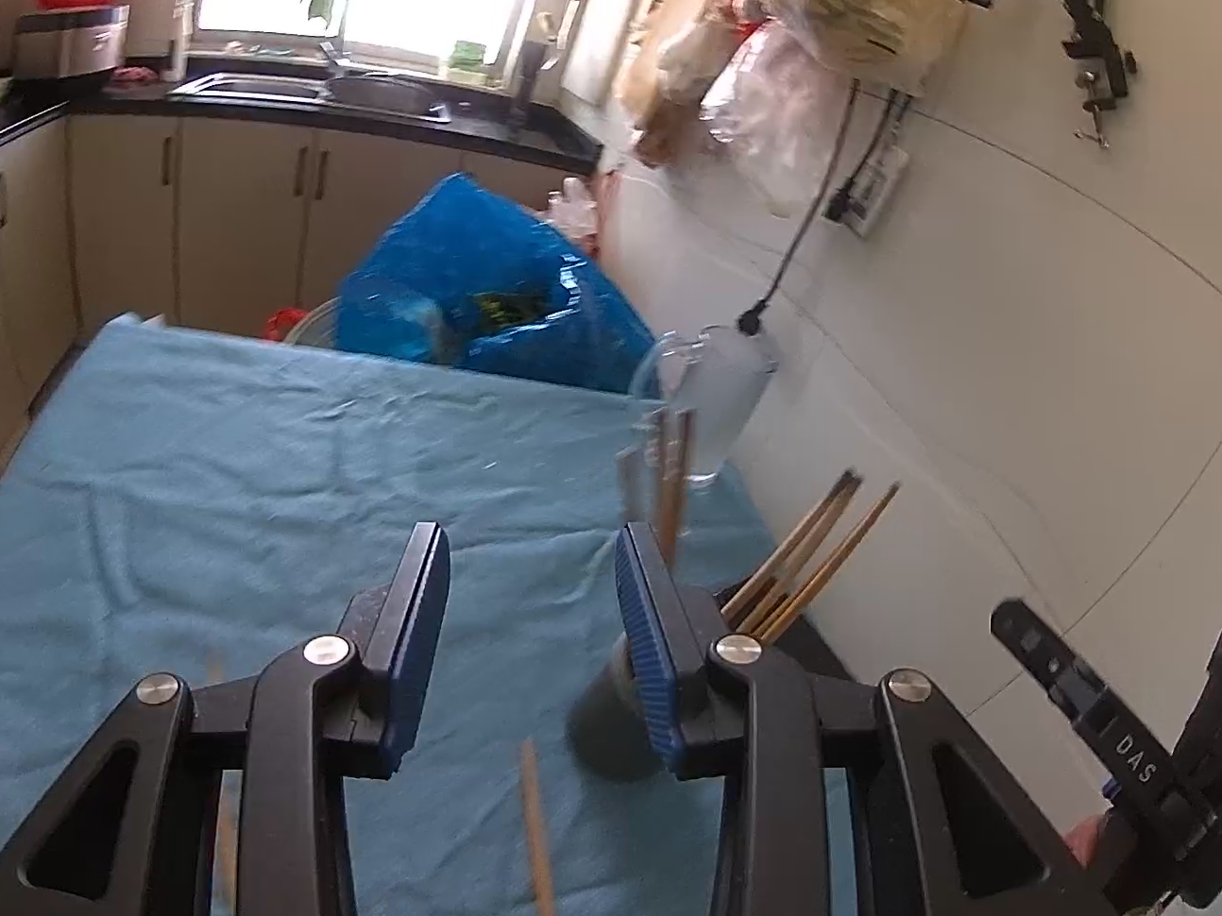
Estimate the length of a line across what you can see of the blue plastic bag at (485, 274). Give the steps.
Actual span ≈ 37.8 cm
Opposite edges: (367, 256), (624, 297)
Span in the image = sqrt((624 - 367)^2 + (297 - 256)^2) = 260 px
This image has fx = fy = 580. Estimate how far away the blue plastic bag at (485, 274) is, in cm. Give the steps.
Depth = focal length * actual span / span in the image = 580 * 37.8 / 260 = 84.3 cm
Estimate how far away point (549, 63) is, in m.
1.63
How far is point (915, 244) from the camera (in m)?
0.52
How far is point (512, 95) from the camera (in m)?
1.75
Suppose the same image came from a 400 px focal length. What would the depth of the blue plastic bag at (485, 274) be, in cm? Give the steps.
Depth = focal length * actual span / span in the image = 400 * 37.8 / 260 = 58.2 cm
